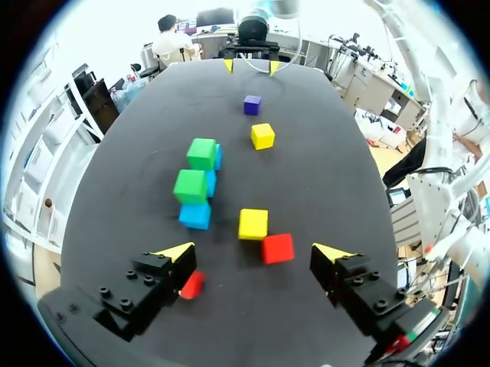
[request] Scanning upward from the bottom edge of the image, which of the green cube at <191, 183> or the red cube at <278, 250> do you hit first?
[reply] The red cube
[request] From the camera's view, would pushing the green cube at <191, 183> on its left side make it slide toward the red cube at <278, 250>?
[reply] Yes
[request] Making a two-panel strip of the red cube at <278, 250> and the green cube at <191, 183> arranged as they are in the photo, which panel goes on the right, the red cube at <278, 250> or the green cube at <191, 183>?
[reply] The red cube
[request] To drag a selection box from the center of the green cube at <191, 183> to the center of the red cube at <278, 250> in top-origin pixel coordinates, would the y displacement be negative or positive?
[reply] Positive
